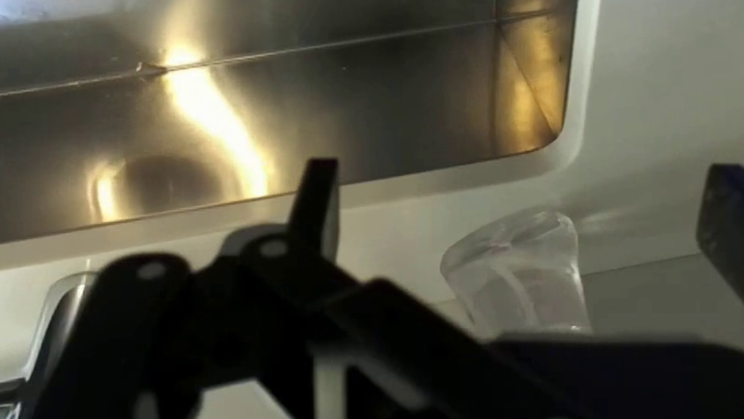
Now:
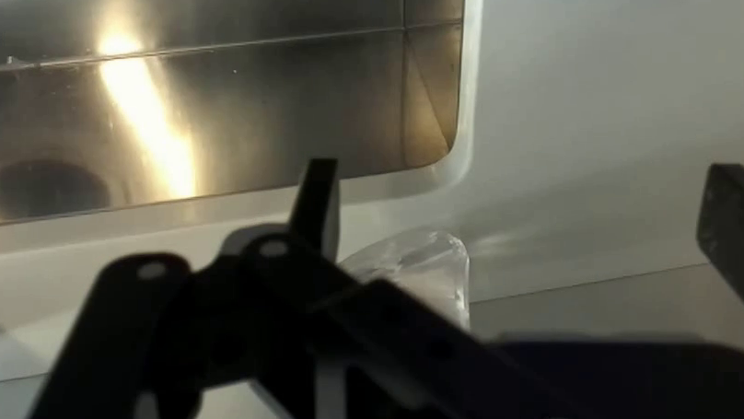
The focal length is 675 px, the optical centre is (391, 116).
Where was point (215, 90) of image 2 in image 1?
[325, 87]
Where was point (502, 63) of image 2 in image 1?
[615, 54]
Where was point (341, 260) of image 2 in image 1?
[453, 242]
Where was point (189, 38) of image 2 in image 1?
[298, 39]
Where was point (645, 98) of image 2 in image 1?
out of view
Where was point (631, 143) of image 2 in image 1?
[732, 124]
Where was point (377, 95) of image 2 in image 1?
[477, 86]
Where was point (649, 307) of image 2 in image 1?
out of view
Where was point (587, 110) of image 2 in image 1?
[692, 94]
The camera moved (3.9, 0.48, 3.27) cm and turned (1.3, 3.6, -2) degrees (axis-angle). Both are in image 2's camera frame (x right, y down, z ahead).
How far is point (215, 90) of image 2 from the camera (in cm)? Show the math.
Same point in image 1: (325, 87)
Lens distortion: small
Without the rotation = (325, 87) rotated by (-1.3, -3.6, 2) degrees = (283, 99)
Disparity in x = 283 − 215 = 68 px
Pixels from centre = 283 − 391 = -108 px
Depth = (focal length × move right − pixels from centre × move ahead) / disparity = (675 × 3.9 − (-108) × 3.27) / 68 = (2632.5 − (-353.16)) / 68 = 2985.66 / 68 = 43.9 cm
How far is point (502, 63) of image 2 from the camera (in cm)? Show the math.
Same point in image 1: (615, 54)
Lens distortion: small
Without the rotation = (615, 54) rotated by (-1.3, -3.6, 2) degrees = (570, 77)
Disparity in x = 570 − 502 = 68 px
Pixels from centre = 570 − 391 = 179 px
Depth = (focal length × move right − pixels from centre × move ahead) / disparity = (675 × 3.9 − 179 × 3.27) / 68 = (2632.5 − 585.33) / 68 = 2047.17 / 68 = 30.1 cm
